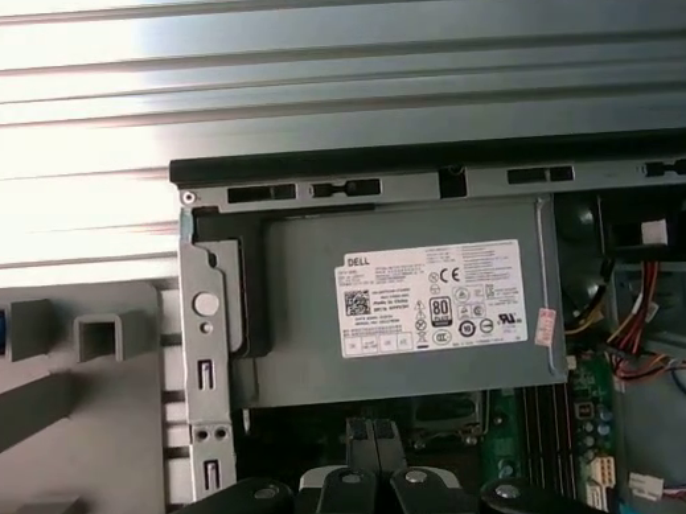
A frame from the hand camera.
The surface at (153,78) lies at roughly 37.4 cm from the camera.
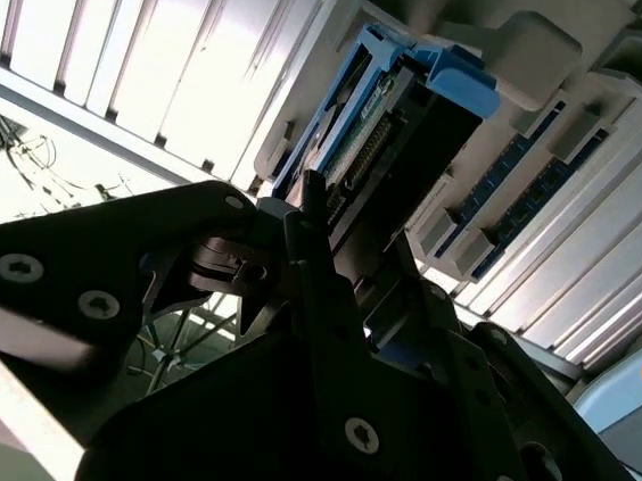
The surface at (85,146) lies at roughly 34.3 cm from the camera.
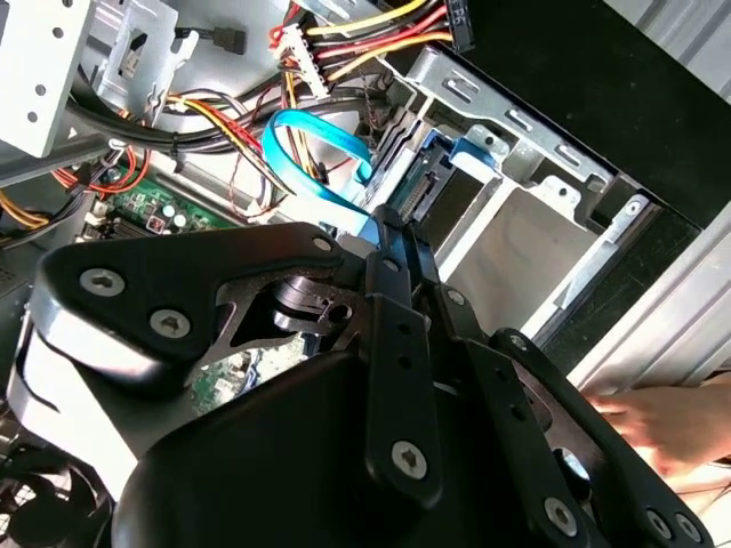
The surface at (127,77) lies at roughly 24.3 cm from the camera.
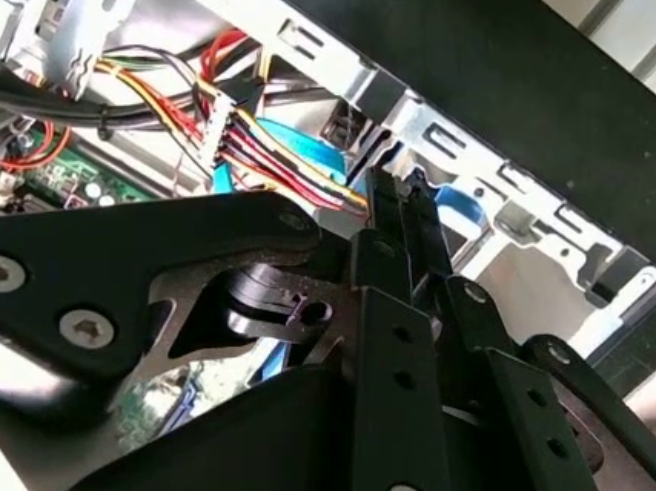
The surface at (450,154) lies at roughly 16.8 cm from the camera.
